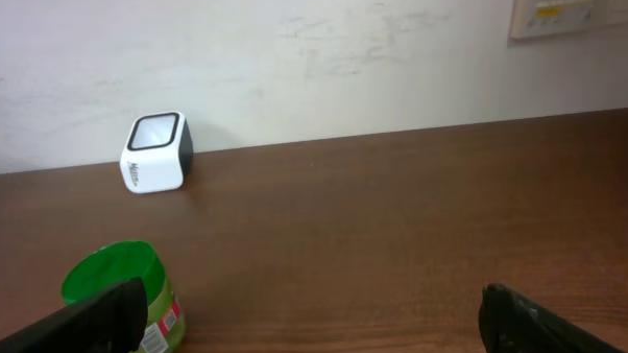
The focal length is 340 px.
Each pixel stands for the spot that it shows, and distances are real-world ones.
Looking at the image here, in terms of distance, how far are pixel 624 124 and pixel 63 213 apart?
0.90 meters

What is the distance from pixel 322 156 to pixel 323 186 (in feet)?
0.33

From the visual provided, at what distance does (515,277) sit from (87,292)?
35.1 centimetres

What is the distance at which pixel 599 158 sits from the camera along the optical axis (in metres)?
0.48

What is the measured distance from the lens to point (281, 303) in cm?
31.0

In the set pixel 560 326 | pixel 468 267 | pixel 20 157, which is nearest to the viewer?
pixel 560 326

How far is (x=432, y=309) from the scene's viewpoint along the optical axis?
290mm

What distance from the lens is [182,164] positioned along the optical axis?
518mm

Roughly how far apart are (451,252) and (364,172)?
0.19 meters

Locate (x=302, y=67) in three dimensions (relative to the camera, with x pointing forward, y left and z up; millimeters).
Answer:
(569, 20, 183)

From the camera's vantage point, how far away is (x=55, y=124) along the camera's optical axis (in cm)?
60.7

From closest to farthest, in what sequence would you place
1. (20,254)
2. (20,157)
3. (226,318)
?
1. (226,318)
2. (20,254)
3. (20,157)

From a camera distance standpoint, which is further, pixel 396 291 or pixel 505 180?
pixel 505 180

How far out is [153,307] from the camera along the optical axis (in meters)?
0.24

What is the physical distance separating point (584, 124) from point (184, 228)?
2.161 ft

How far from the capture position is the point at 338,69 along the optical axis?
57.2 centimetres

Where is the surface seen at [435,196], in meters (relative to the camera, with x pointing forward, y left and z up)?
(0.435, -0.154, -0.026)

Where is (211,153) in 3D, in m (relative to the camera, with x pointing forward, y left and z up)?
(0.636, 0.195, 0.044)

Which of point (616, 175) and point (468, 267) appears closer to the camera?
point (468, 267)

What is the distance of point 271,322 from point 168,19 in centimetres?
48.1

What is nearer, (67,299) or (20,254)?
(67,299)

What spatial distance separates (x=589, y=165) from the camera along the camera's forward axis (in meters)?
0.47

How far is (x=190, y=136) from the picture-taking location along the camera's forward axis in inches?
23.75
